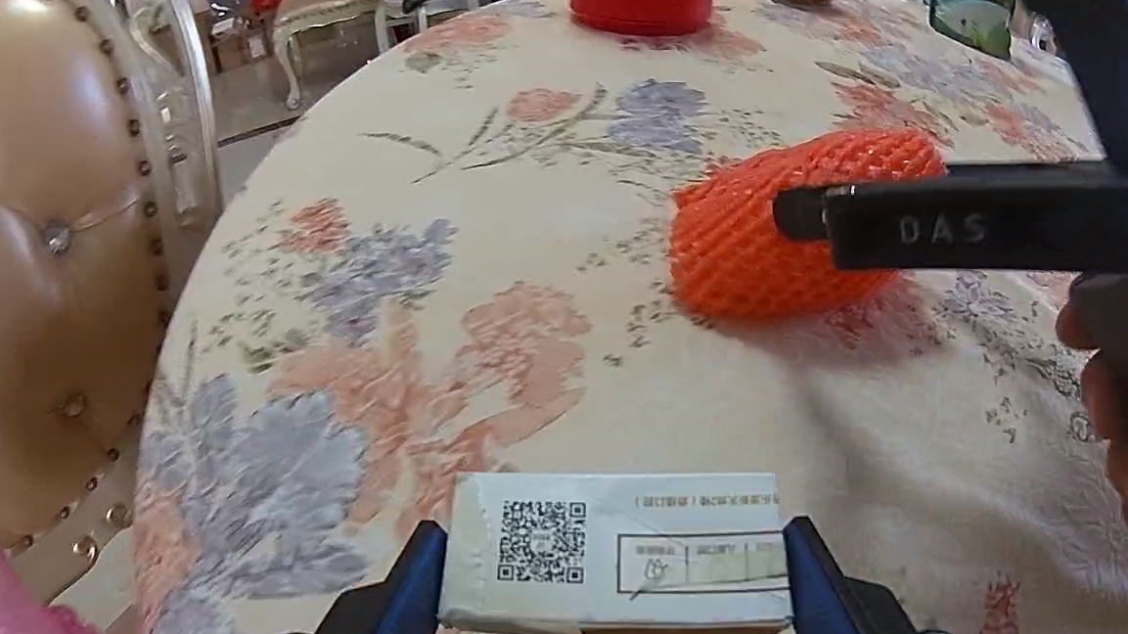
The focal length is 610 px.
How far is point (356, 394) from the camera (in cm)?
20.1
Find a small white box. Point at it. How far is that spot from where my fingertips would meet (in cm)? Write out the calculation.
Where the fingertips would meet: at (613, 538), depth ≈ 13.1 cm
Small white box: at (571, 556), depth ≈ 10.9 cm
Forward = object depth − fingertip depth = 10.9 − 13.1 = -2.2 cm
Right of the fingertips ≈ -0.8 cm
Down from the fingertips ≈ -0.2 cm
Total distance = √(forward² + right² + down²) = √((-2.2)² + (-0.8)² + (-0.2)²) = 2.3 cm
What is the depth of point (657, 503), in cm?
11.4
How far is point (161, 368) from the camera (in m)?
0.205
